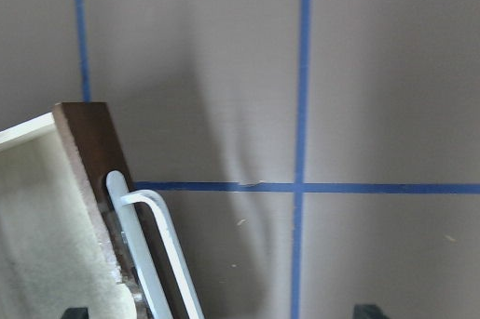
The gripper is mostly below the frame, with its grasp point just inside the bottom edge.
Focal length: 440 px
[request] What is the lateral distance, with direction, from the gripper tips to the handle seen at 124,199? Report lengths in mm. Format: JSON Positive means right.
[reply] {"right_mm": -66}
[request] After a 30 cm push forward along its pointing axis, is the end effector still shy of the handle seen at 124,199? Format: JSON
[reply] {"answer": false}
